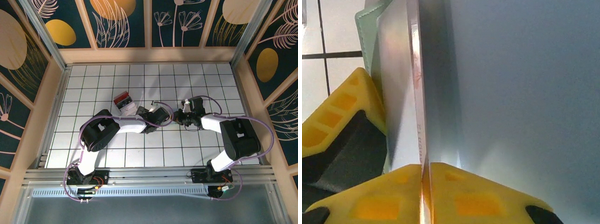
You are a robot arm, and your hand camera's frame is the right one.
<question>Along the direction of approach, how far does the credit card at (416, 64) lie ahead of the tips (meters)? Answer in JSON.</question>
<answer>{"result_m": 0.034}</answer>
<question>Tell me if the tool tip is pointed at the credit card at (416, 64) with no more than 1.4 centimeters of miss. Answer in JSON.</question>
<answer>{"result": false}</answer>
